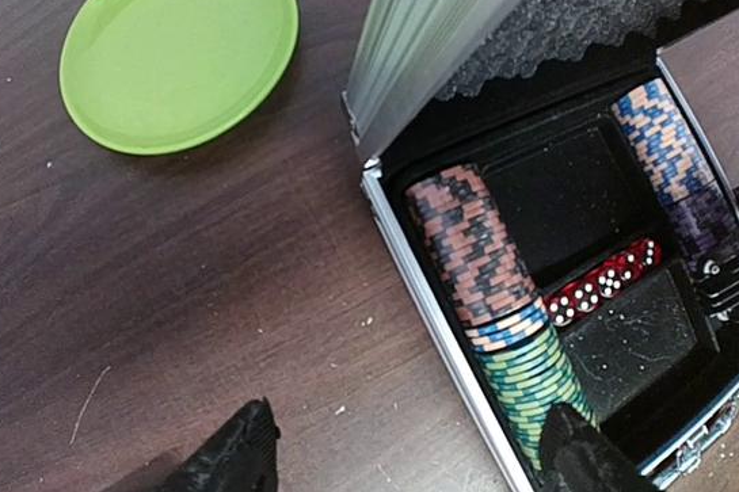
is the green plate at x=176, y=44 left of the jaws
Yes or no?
yes

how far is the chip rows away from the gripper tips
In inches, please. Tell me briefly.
4.3 inches away.

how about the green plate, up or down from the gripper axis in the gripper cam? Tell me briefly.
Shift up, then it points at the green plate.

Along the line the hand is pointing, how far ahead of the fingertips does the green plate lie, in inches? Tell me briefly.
I'd say 7.6 inches.

